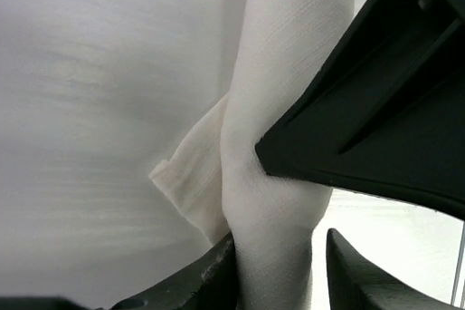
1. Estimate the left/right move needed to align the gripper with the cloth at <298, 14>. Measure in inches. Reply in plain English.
Just about 0.3 inches right.
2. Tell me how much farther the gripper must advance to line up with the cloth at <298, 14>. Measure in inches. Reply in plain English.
Approximately 1.9 inches.
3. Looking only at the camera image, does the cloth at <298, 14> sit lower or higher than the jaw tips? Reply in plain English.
In the camera image, the cloth at <298, 14> appears higher than the jaw tips.
